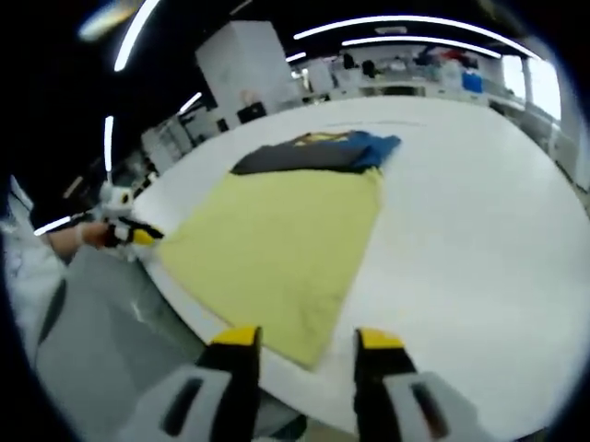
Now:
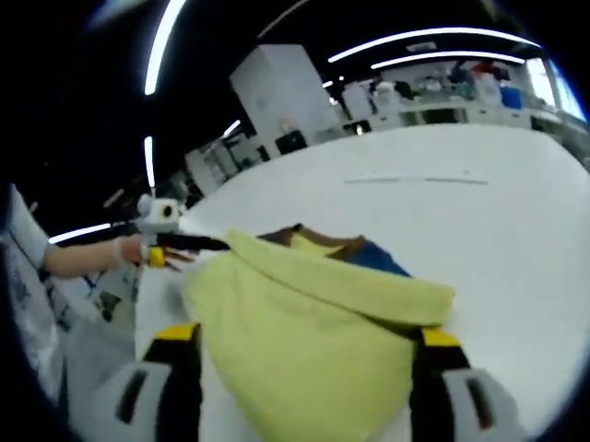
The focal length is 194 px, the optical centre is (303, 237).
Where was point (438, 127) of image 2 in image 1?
[395, 97]
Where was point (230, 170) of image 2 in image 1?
[185, 147]
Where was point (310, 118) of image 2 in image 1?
[272, 90]
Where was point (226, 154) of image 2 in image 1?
[181, 131]
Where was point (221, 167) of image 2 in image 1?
[177, 144]
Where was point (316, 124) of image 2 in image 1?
[277, 96]
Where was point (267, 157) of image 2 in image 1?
[226, 128]
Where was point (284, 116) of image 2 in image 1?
[247, 88]
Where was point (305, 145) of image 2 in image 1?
[264, 114]
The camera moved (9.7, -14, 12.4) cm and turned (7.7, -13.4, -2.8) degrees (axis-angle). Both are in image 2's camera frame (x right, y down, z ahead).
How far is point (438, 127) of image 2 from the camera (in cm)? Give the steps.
Match in image 1: (395, 97)
Lens distortion: too large to triangulate
Depth by eye ≈ 54.9 cm
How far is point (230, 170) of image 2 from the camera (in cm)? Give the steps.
Match in image 1: (185, 147)
Lens distortion: too large to triangulate
Depth by eye ≈ 528.0 cm
